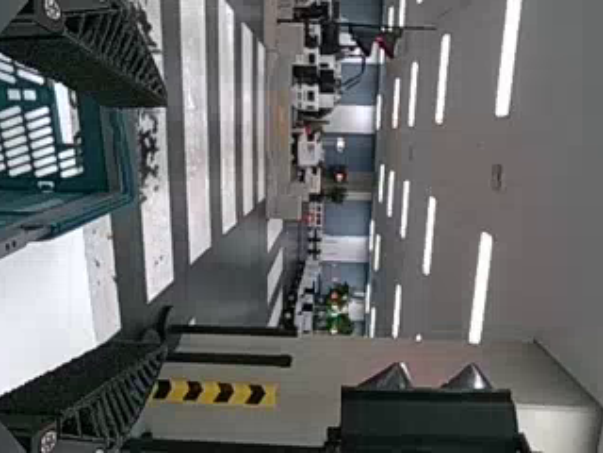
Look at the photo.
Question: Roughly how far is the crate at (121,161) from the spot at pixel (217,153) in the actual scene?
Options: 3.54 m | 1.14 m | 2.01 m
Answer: 3.54 m

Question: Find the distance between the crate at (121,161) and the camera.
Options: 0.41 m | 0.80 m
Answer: 0.41 m

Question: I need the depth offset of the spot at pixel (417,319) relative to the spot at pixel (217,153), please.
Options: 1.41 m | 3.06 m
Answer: 3.06 m

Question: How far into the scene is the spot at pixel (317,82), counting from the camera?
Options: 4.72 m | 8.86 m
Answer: 8.86 m

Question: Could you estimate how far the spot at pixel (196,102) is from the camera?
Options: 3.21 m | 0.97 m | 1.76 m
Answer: 3.21 m

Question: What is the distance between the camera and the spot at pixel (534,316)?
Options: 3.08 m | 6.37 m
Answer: 3.08 m

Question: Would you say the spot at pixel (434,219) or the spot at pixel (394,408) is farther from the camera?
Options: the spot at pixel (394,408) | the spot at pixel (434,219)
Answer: the spot at pixel (434,219)

